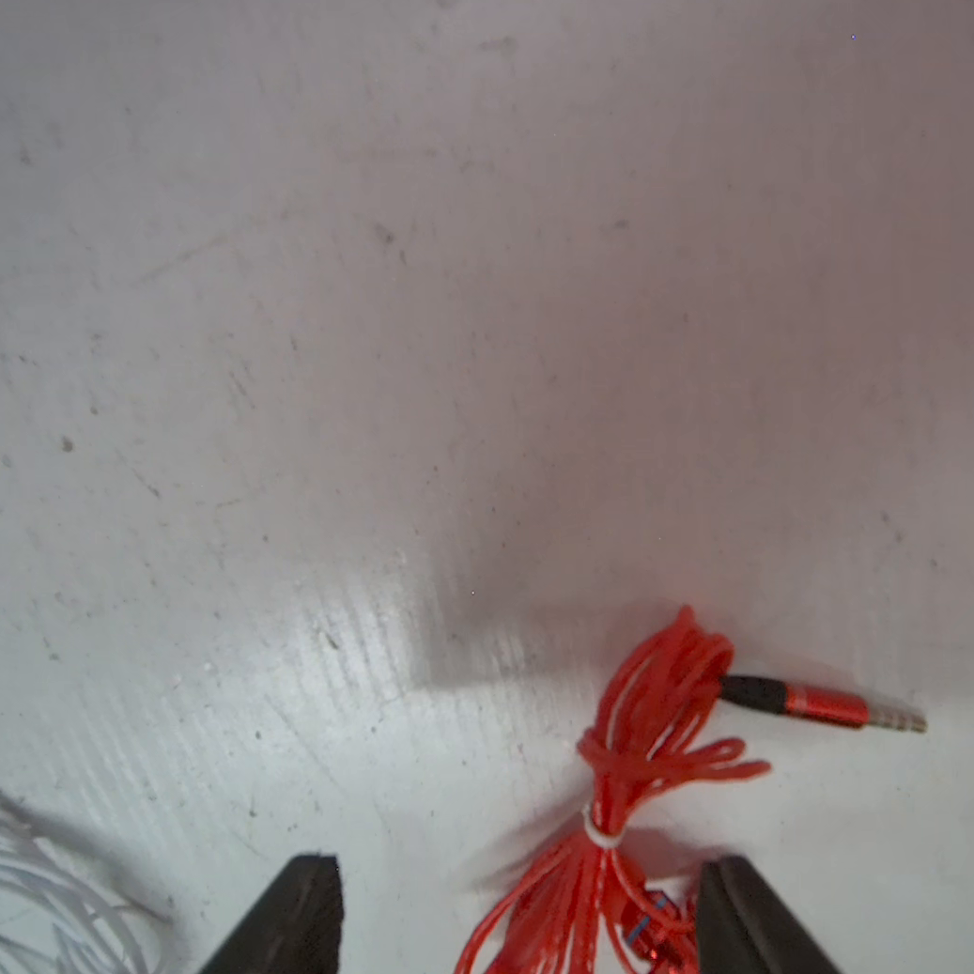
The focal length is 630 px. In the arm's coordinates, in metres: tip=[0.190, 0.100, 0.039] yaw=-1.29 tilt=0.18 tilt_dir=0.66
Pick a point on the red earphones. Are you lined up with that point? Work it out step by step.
Red earphones: pixel (595, 851)
Spot straight below the gripper: (546, 744)
Gap right in the image ≈ 0.011 m
Gap up in the image ≈ -0.017 m
Image right, in the arm's axes = (cos(yaw), sin(yaw)) = (cos(-1.29), sin(-1.29)) = (0.277, -0.961)
Image up, in the arm's axes = (-sin(yaw), cos(yaw)) = (0.961, 0.277)
Move = gap right · image right + gap up · image up = 0.011 · (0.277, -0.961) + (-0.017) · (0.961, 0.277) = (-0.013, -0.015) m
New position = tip + move = (0.190, 0.100) + (-0.013, -0.015) = (0.177, 0.085) m
Distance to move = √((-0.013)² + (-0.015)²) = 0.01985 m
Lined up (within 0.02 m)? 0.01985 < 0.02, so yes
